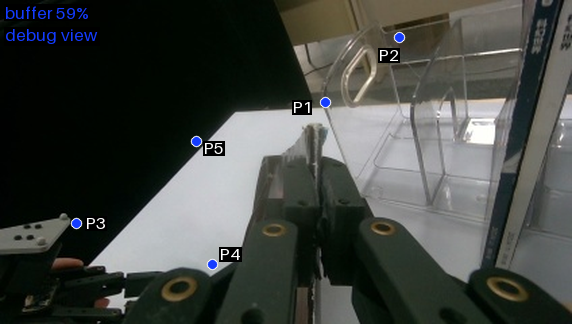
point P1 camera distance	0.264 metres.
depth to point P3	1.110 metres.
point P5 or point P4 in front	Point P4.
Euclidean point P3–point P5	0.620 metres.
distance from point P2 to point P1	0.139 metres.
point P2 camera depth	0.325 metres.
